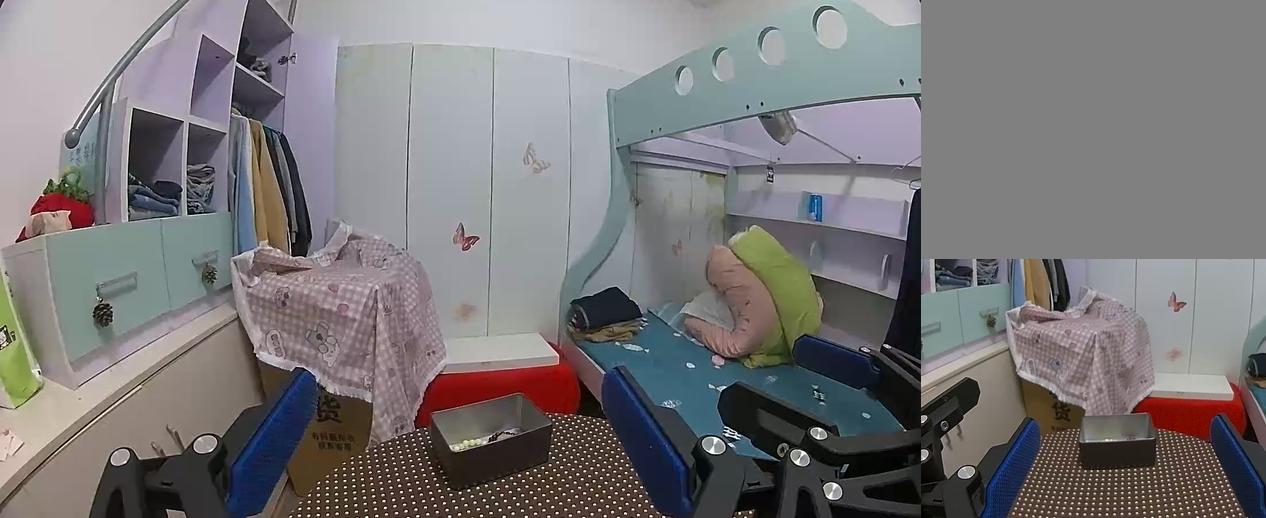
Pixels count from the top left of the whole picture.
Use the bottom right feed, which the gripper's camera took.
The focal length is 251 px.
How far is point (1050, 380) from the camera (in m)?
1.097
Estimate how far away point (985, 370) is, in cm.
95.9
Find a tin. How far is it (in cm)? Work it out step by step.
Position in the image: (1118, 445)
Endpoints: (1077, 442), (1156, 441)
Span in pixels = √((1156 - 1077)² + (442 - 441)²) = 79 px
Real span ≈ 14.3 cm
Depth = focal length × real span / span in pixels = 251 × 14.3 / 79 = 45.4 cm
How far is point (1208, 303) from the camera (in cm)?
159.4
